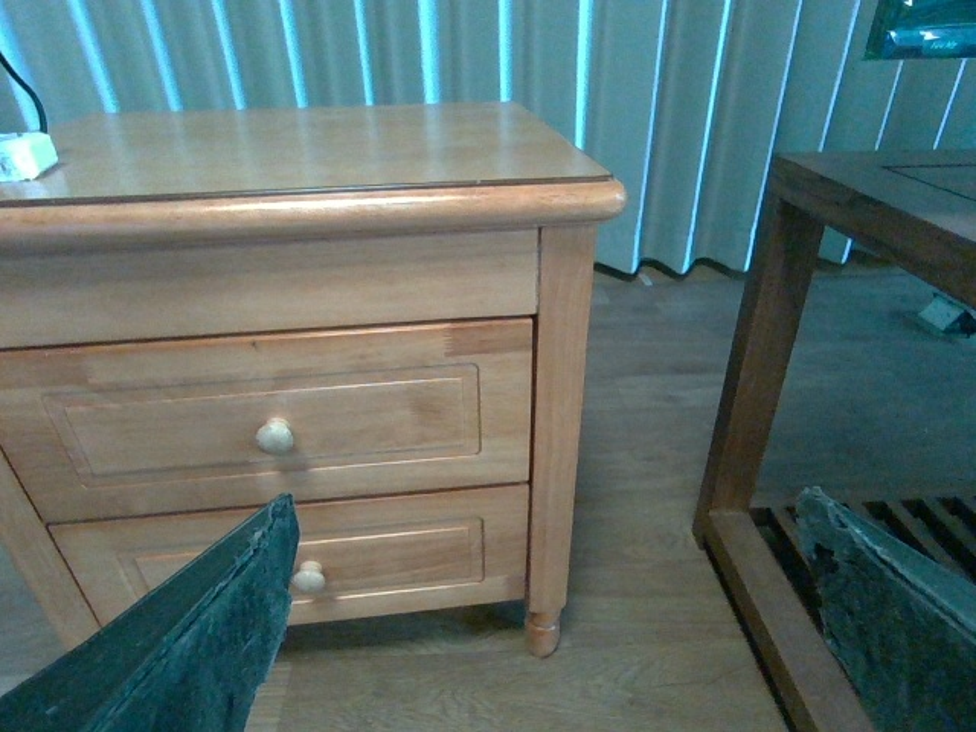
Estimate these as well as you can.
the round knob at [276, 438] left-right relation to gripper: Left.
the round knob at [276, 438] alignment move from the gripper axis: Left: 0.156 metres / down: 0.180 metres.
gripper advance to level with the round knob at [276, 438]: 0.264 metres.
